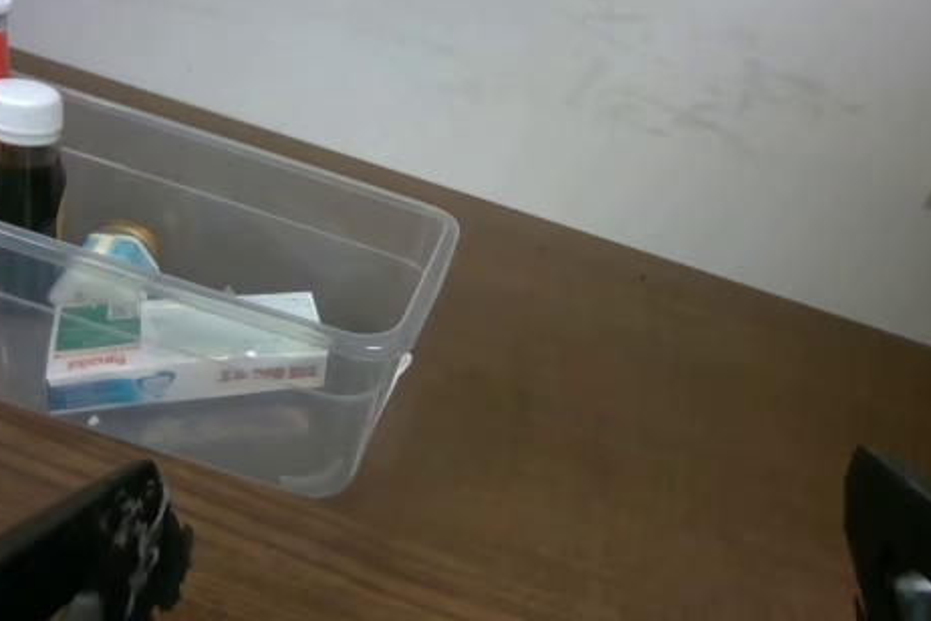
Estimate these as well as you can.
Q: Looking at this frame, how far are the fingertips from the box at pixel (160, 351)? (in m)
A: 0.209
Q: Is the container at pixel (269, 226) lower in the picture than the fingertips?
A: no
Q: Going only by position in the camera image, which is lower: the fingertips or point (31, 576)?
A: point (31, 576)
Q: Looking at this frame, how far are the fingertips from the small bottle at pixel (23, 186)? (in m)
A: 0.312
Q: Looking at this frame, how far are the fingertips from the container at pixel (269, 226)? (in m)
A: 0.300
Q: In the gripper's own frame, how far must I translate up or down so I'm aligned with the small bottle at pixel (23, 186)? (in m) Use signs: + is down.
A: 0.027
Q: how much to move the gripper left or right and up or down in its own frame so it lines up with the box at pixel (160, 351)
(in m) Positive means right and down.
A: -0.129, 0.072
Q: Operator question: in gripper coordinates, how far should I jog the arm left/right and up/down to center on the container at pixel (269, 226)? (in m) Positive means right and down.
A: -0.120, 0.066
